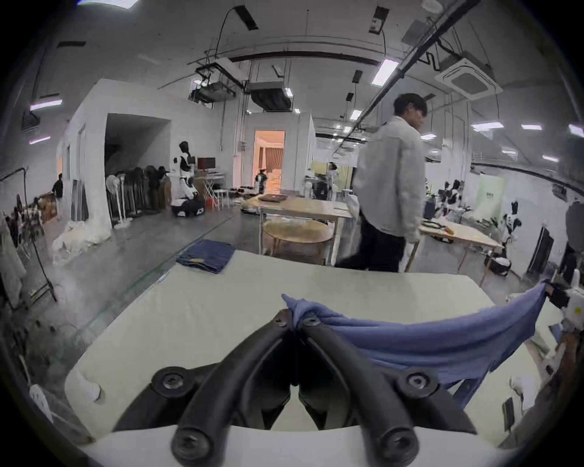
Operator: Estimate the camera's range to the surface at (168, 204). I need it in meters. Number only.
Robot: 3.79
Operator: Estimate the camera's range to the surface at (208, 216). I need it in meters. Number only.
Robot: 3.41
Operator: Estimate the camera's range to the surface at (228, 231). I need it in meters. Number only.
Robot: 2.74
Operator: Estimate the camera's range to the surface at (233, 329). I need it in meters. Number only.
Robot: 0.51
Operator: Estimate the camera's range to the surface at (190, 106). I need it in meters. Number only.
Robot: 3.62
